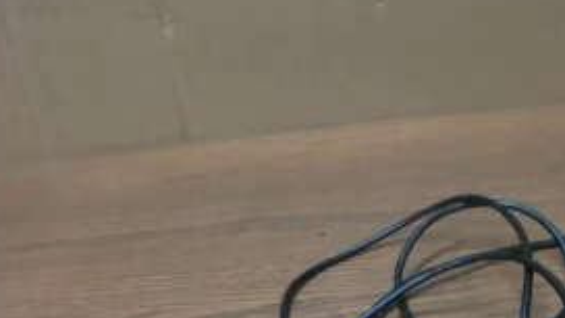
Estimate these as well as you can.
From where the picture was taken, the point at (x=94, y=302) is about 0.449 metres away.
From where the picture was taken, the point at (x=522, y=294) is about 0.382 metres away.
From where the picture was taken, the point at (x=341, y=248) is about 0.454 metres away.
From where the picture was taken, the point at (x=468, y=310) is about 0.377 metres away.
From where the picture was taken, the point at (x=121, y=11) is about 0.614 metres away.
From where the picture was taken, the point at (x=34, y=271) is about 0.497 metres away.
